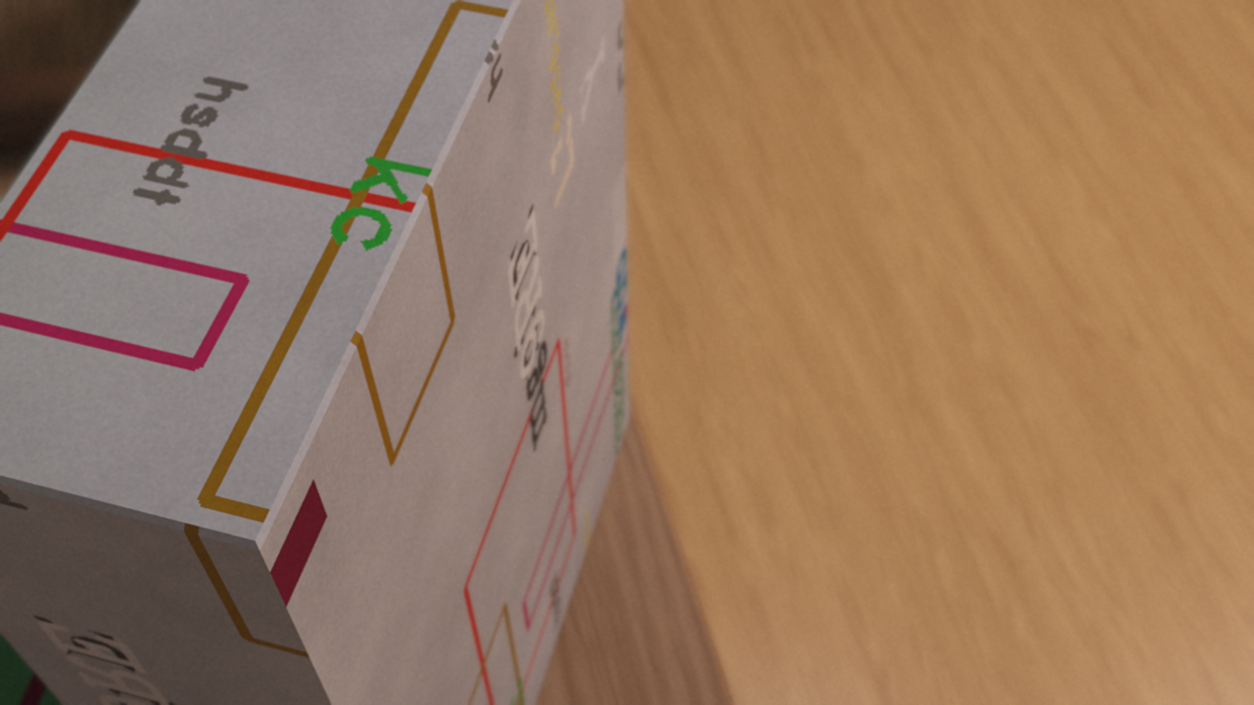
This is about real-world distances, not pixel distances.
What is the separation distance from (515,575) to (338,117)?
5.47 inches

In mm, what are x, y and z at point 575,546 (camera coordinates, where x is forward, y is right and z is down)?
(393, -14, 52)

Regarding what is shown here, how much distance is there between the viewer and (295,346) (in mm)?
192

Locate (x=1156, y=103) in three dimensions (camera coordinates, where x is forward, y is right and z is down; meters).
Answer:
(1.347, 0.490, -0.231)

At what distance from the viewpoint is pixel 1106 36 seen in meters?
1.40

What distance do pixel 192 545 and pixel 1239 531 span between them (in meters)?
1.05

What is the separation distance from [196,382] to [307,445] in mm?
18

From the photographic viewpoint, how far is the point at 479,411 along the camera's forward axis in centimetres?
26.2

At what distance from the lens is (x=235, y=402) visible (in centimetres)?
18.7

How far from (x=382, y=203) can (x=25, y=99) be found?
33.0cm

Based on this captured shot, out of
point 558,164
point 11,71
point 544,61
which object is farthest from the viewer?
point 11,71

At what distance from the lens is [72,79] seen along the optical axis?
0.49m

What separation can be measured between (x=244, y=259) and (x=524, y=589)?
0.16 m

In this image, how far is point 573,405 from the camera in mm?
347

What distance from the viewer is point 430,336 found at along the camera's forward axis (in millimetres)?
223

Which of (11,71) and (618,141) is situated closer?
(618,141)

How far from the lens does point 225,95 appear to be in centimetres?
21.8

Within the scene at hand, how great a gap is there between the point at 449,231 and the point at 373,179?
0.02 metres

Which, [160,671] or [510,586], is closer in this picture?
[160,671]

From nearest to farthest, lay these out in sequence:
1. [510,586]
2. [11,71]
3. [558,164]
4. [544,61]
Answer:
1. [544,61]
2. [558,164]
3. [510,586]
4. [11,71]

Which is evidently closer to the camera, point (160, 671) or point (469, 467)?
point (160, 671)

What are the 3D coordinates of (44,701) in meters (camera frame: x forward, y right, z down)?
(0.309, -0.124, 0.074)

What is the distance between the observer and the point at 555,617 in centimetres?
38.7
